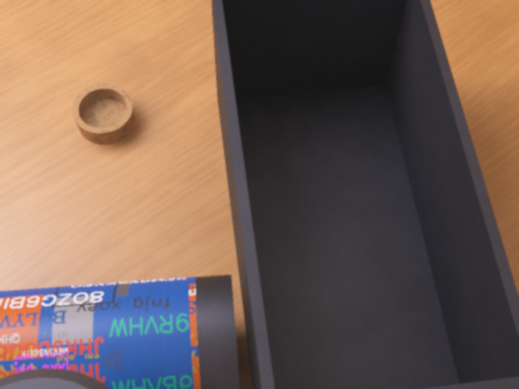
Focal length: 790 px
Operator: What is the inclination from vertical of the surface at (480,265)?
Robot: 0°
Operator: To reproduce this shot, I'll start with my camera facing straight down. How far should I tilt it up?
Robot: 28°
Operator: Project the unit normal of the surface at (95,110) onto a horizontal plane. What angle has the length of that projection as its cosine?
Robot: 90°
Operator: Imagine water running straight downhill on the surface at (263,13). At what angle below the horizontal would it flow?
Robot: 90°
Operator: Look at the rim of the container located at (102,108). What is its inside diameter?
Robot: 2.5 cm
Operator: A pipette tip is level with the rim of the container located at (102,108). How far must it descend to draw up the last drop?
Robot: 0.9 cm
